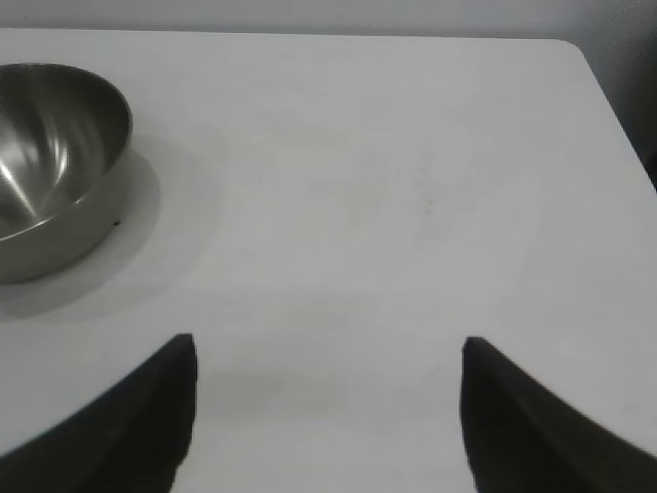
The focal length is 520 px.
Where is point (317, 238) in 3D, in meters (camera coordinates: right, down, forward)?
(-0.012, 0.003, 0.432)

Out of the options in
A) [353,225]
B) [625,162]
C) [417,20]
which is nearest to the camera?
[353,225]

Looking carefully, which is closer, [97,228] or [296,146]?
[97,228]

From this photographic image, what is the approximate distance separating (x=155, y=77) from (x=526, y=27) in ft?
1.483

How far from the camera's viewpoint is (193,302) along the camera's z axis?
1.285 ft

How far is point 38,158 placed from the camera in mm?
469

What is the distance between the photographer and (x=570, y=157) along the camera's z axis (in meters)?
0.499

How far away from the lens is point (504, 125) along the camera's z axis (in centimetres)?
53.0

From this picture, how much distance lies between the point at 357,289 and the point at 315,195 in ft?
0.348

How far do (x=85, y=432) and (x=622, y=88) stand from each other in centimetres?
80.0

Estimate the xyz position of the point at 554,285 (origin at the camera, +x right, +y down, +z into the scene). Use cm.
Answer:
(16.9, 3.8, 40.3)

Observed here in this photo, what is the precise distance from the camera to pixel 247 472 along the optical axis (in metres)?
0.314

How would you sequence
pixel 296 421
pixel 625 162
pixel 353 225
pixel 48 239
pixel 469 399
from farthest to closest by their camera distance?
pixel 625 162 → pixel 353 225 → pixel 48 239 → pixel 296 421 → pixel 469 399

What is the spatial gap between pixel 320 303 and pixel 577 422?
1.019ft

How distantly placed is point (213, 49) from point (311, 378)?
1.424ft

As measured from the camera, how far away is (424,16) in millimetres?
661

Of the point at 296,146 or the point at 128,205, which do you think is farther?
the point at 296,146

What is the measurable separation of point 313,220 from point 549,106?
0.954 ft

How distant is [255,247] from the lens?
42.7 centimetres

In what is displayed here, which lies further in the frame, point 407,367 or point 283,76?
point 283,76

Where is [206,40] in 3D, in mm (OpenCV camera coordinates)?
(-150, -234, 638)

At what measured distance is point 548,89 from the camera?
0.572 meters

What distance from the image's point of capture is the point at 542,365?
0.359 metres
